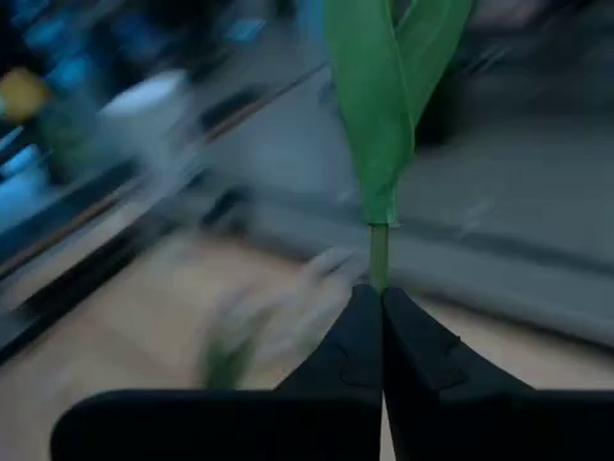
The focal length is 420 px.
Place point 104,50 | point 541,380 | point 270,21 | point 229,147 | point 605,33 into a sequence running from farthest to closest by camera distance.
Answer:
1. point 270,21
2. point 104,50
3. point 229,147
4. point 605,33
5. point 541,380

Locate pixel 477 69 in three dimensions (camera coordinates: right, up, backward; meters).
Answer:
(1.082, 1.016, -2.544)

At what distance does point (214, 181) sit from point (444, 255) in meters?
1.629

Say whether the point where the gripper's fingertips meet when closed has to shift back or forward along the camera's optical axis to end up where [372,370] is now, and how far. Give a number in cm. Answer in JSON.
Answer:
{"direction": "back", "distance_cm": 4.5}

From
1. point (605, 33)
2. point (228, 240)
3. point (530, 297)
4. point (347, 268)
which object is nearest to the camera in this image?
point (347, 268)

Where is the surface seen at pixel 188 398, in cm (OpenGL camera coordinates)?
(-1.0, -1.4, -3.6)

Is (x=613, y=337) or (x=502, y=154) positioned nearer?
(x=613, y=337)

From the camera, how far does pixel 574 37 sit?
2.086 m

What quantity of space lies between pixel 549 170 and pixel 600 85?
99.6 centimetres

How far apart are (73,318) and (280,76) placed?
12.535 ft

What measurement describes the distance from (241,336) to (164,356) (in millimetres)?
107

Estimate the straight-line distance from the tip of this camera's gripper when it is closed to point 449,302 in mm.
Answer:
429

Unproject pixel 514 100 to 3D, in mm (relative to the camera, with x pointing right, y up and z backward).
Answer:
(1360, 850, -2608)

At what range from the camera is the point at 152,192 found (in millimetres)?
2808

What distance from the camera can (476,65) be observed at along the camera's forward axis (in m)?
2.537

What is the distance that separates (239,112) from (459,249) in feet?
8.193

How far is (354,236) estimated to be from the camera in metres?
1.973

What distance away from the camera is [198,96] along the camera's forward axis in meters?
4.220

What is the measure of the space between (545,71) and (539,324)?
2.657 metres

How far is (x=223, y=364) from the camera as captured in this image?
511 millimetres

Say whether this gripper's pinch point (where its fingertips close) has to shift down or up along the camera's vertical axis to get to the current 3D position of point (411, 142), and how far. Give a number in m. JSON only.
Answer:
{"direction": "up", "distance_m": 0.042}

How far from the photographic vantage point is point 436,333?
0.244 ft

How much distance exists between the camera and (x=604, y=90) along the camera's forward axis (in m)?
2.422

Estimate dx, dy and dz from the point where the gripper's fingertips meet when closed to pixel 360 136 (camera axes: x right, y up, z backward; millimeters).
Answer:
(-6, 44, 0)

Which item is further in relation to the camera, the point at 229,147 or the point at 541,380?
the point at 229,147

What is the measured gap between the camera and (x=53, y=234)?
8.607 ft

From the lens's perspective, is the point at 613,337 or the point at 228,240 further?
the point at 228,240
